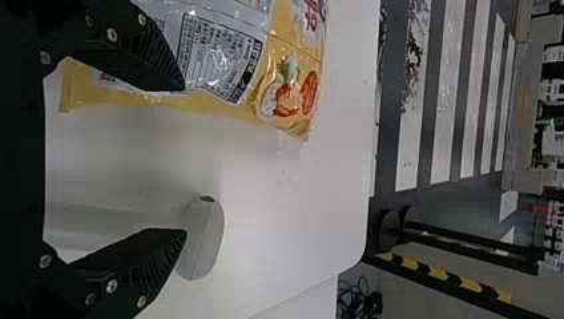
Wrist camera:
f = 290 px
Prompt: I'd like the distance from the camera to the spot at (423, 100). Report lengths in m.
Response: 2.49 m

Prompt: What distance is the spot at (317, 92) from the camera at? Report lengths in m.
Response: 0.32 m

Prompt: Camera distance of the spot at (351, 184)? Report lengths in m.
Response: 0.48 m

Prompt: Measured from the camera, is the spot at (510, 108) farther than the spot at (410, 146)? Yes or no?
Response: yes

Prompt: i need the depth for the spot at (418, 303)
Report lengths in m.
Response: 1.97 m

